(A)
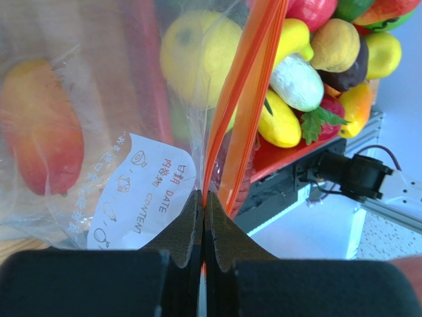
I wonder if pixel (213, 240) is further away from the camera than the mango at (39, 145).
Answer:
nope
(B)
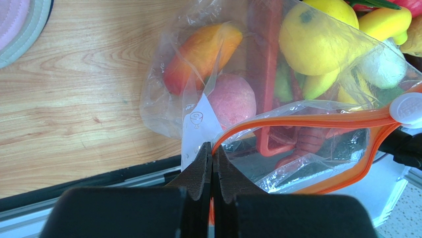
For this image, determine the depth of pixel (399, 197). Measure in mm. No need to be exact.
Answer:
867 mm
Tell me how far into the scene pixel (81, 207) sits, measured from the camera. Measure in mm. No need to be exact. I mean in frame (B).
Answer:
31 mm
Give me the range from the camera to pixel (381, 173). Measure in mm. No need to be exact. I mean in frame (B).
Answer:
696 mm
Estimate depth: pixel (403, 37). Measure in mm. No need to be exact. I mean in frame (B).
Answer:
285 mm
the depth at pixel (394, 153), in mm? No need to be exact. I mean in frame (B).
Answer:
501 mm
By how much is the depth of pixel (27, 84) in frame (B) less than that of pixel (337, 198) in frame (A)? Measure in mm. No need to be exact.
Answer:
545 mm
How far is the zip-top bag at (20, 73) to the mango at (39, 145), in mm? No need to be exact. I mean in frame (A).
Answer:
69 mm
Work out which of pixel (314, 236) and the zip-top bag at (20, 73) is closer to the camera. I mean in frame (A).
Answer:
the zip-top bag at (20, 73)
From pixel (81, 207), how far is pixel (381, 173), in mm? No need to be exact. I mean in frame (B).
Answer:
889 mm
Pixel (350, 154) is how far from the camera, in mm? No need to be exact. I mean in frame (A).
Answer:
748 mm
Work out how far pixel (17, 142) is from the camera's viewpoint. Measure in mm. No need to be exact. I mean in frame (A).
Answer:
269 mm
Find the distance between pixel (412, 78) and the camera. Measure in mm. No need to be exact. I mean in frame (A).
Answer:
695 mm
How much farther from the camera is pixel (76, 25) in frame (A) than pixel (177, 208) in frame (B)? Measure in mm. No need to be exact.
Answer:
238 mm
